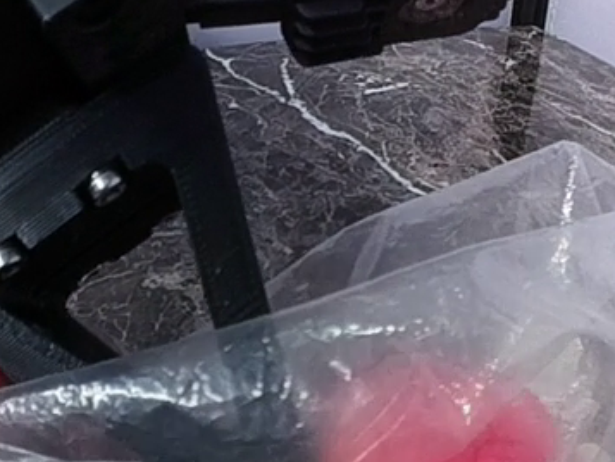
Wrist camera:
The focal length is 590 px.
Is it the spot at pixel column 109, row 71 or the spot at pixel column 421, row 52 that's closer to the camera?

Pretty sure it's the spot at pixel column 109, row 71.

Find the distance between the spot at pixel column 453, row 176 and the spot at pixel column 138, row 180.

Best guess: 0.233 m.

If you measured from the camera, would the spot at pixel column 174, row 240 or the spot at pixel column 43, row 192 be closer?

The spot at pixel column 43, row 192 is closer to the camera.

